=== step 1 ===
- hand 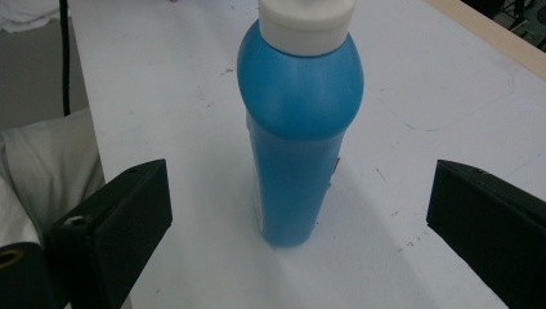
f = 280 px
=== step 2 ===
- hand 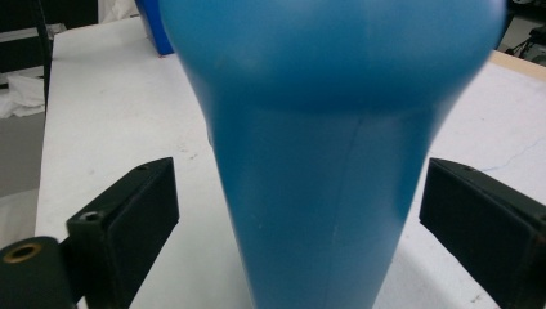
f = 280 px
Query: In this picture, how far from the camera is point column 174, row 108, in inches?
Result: 12.0 inches
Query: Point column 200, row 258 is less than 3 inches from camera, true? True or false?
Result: false
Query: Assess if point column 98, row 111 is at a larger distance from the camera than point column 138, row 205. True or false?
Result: true
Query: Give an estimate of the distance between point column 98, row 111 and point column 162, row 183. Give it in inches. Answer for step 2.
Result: 10.9 inches
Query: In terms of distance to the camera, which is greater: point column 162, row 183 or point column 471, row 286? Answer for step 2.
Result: point column 471, row 286
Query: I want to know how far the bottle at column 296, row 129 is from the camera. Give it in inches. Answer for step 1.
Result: 4.0 inches
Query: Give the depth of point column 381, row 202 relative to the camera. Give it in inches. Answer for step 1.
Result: 9.9 inches
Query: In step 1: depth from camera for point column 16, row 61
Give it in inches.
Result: 53.3 inches
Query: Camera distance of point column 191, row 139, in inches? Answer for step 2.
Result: 10.4 inches
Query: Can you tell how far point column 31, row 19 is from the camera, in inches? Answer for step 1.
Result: 59.0 inches
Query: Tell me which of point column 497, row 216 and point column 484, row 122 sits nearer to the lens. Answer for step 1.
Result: point column 497, row 216
